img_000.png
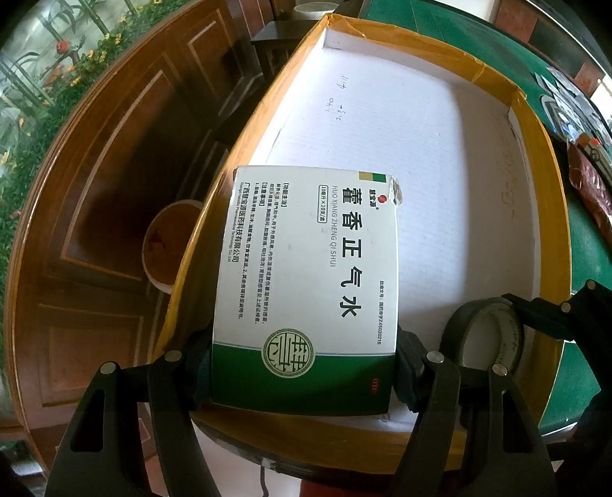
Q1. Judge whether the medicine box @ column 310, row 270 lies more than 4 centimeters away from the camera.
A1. yep

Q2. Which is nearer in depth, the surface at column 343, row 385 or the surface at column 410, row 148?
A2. surface at column 343, row 385

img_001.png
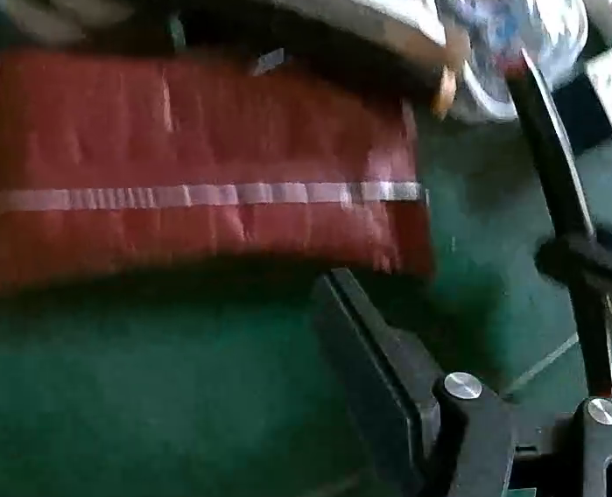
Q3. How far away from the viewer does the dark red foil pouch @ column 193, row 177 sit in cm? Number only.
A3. 17.1

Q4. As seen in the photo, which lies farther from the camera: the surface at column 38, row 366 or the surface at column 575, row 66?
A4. surface at column 575, row 66

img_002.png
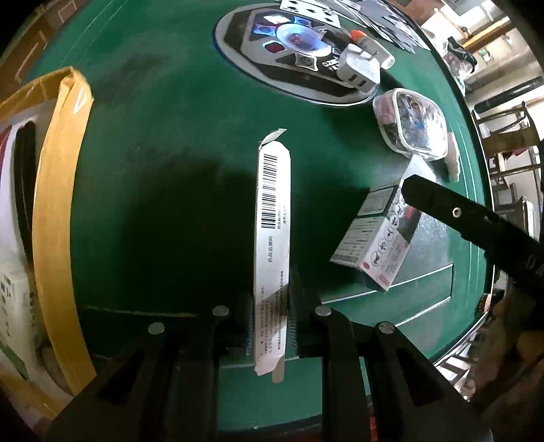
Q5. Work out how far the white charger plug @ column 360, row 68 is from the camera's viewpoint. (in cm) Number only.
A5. 15.1

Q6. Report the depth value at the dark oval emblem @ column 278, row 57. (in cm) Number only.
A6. 16.4

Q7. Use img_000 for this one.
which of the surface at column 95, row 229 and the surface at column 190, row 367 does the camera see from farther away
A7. surface at column 95, row 229

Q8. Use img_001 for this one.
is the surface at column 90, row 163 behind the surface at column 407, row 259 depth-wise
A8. nope

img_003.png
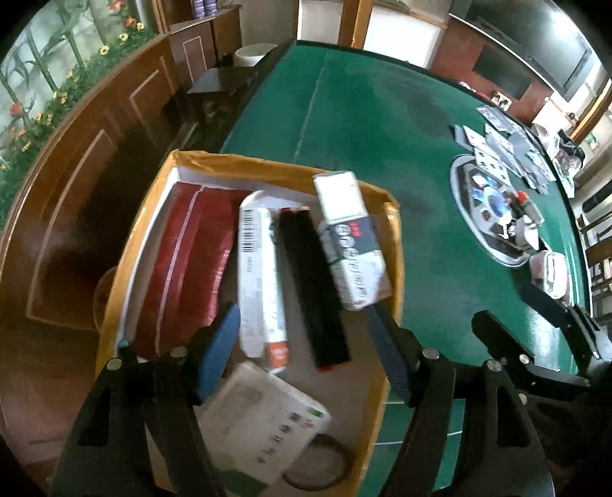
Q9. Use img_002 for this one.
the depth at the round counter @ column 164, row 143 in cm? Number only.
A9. 13.7

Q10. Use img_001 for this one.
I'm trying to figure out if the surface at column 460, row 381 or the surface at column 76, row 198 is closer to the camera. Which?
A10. surface at column 460, row 381

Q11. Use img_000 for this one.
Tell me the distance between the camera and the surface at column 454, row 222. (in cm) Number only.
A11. 14.0

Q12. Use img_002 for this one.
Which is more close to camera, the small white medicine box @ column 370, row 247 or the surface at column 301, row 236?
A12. small white medicine box @ column 370, row 247

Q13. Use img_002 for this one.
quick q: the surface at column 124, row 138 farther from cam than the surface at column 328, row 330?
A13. yep

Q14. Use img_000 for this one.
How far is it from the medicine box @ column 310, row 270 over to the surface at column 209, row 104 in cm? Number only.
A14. 120.5

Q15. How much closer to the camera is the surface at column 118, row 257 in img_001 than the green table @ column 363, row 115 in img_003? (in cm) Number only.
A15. 15.8

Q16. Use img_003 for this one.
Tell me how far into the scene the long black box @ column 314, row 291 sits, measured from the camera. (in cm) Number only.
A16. 19.9

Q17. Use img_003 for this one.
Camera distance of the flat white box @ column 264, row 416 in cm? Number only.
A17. 13.1

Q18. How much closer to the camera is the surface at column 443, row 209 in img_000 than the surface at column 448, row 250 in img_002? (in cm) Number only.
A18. 5.9

